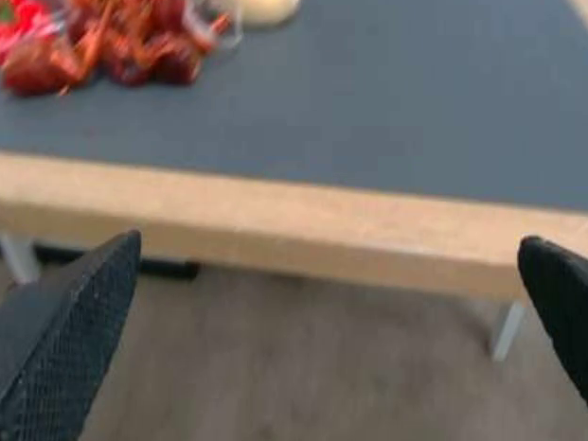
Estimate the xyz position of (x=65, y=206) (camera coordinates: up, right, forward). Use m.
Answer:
(0.006, -0.126, 0.252)

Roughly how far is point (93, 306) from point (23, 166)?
0.744 feet

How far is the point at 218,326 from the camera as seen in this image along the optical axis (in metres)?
1.119

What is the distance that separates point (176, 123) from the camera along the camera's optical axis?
302 millimetres

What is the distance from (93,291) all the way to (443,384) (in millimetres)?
1038

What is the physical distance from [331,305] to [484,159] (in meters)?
0.917

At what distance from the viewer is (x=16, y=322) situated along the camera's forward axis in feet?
0.261

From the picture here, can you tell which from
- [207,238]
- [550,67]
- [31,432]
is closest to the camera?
[31,432]

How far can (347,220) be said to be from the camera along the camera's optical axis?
0.771 ft

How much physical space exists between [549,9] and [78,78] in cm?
38.9

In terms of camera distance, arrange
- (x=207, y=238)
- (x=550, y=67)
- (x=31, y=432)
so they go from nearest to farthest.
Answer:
(x=31, y=432), (x=207, y=238), (x=550, y=67)

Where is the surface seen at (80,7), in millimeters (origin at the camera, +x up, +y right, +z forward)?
(129, -172, 369)

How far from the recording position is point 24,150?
0.944 feet

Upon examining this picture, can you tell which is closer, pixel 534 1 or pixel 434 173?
pixel 434 173

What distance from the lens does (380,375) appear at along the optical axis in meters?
1.038

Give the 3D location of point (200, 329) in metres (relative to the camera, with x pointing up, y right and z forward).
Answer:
(-0.199, -0.226, 1.115)

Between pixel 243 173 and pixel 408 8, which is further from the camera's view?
pixel 408 8

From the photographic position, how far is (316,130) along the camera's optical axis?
29.1 cm

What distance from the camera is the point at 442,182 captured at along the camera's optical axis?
0.828ft

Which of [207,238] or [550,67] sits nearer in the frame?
[207,238]

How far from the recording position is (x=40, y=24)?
0.349m

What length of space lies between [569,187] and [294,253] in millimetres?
149

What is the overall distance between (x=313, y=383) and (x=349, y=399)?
0.272 feet
